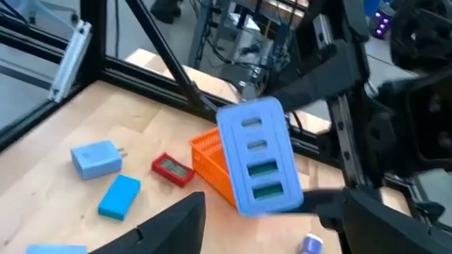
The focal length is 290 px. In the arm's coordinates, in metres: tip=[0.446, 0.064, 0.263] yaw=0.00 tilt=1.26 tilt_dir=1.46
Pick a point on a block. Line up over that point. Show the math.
Block: pixel (123, 191)
Spot straight below the gripper: (269, 217)
Offset right in the picture ≈ -0.111 m
Offset up in the picture ≈ 0.199 m
Picture right, in the arm's axes = (cos(yaw), sin(yaw)) = (cos(0.00), sin(0.00)) = (1.000, 0.000)
Picture up, in the arm's axes = (-sin(yaw), cos(yaw)) = (0.000, 1.000)
Move = offset right × picture right + offset up × picture up = -0.111 × (1.000, 0.000) + 0.199 × (0.000, 1.000) = (-0.111, 0.199) m
New position = tip + move = (0.446, 0.064) + (-0.111, 0.199) = (0.335, 0.263) m
Distance to move = √((-0.111)² + 0.199²) = 0.228 m
Lined up already (within 0.02 m)? 0.228 ≥ 0.02, so no
